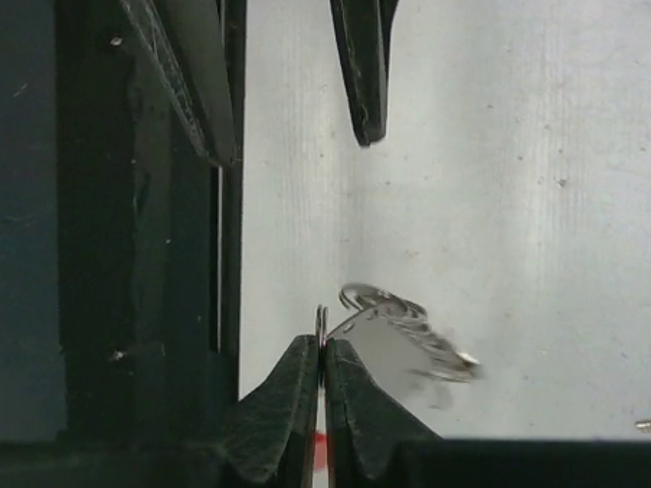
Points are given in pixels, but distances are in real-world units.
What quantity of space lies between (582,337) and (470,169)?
0.14m

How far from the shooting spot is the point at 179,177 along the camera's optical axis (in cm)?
43.7

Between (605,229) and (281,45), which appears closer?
(605,229)

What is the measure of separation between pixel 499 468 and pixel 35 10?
531 millimetres

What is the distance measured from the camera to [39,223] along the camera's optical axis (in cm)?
46.6

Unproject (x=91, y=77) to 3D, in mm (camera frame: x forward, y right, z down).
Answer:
(451, -182, -130)

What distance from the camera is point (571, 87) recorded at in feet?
1.21

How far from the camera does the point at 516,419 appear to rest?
1.248 feet

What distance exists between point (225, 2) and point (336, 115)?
0.12 metres

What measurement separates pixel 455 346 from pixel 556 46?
20.8 centimetres

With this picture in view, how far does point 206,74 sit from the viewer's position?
12.7cm

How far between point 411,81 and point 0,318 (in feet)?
1.27

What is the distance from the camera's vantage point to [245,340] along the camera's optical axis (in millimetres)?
427

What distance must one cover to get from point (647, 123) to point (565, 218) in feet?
0.25

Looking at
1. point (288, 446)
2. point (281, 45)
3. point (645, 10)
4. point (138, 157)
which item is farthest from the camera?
point (138, 157)

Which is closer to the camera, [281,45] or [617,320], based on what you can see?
[617,320]

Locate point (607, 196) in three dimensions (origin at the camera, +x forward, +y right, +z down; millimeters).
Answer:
(366, 182, -31)

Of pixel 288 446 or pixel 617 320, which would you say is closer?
pixel 288 446

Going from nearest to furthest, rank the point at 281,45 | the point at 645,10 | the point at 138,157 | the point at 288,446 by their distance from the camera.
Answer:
the point at 288,446, the point at 645,10, the point at 281,45, the point at 138,157

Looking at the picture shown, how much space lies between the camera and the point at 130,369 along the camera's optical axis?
1.475 ft

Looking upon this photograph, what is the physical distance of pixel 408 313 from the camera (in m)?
0.39

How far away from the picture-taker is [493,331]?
1.259 ft

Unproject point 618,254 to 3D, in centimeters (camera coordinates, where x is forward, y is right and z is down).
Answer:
(36.4, 19.0, 0.7)
